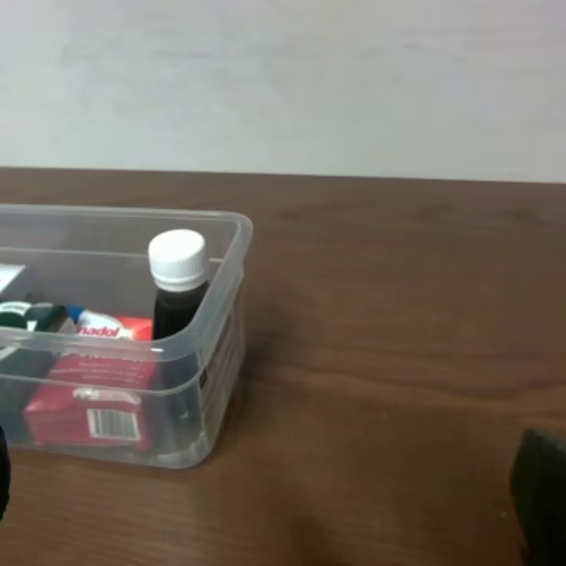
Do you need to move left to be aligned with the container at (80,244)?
Yes
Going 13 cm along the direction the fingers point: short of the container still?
Yes
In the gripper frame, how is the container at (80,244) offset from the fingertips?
12.5 cm to the left; 5.2 cm down; 25.8 cm forward
